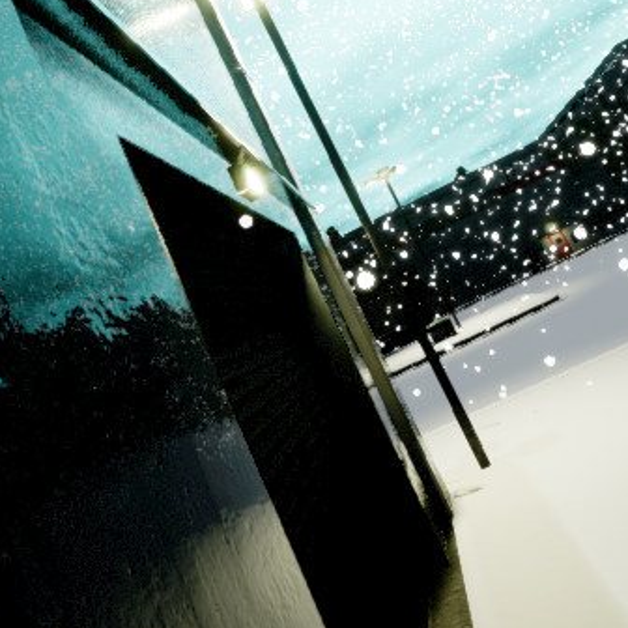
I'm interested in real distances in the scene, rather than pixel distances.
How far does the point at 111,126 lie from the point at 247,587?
88.2 inches

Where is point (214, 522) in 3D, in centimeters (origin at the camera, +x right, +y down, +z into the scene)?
(-28, 57, 178)

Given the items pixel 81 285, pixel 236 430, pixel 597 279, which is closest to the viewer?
pixel 81 285

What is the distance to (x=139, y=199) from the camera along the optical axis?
115 inches

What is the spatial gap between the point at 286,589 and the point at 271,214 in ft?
15.4

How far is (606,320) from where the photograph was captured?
61.1 ft

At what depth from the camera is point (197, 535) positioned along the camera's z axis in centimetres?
166

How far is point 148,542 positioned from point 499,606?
18.4 ft

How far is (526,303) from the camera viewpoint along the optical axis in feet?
104

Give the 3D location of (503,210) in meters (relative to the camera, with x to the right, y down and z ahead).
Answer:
(17.93, -10.09, 55.58)

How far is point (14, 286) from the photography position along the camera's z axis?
1.32m

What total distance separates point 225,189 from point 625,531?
5141mm

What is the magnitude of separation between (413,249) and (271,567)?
55.8m

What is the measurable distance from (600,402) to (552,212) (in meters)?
49.1

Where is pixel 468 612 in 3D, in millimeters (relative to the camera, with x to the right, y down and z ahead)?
(1566, 2946, 6580)

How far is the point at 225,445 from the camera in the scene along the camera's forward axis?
2.66 meters

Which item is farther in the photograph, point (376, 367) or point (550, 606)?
point (376, 367)

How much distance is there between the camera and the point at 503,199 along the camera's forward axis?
55.5 m

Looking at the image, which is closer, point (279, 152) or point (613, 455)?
point (613, 455)

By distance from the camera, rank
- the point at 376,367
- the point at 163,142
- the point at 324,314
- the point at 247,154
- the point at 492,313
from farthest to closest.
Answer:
1. the point at 492,313
2. the point at 376,367
3. the point at 324,314
4. the point at 247,154
5. the point at 163,142

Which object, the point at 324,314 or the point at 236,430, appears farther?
the point at 324,314

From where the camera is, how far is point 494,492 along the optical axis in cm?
890

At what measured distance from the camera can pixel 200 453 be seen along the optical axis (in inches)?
94.7
